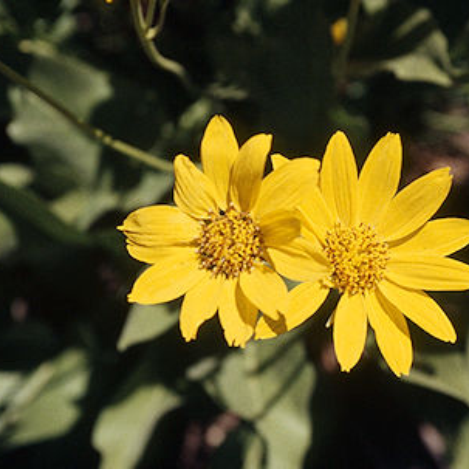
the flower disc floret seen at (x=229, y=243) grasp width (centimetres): 1.5
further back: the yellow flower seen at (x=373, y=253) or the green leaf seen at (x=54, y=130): green leaf
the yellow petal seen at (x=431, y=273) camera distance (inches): 7.4
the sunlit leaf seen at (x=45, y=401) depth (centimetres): 23.6
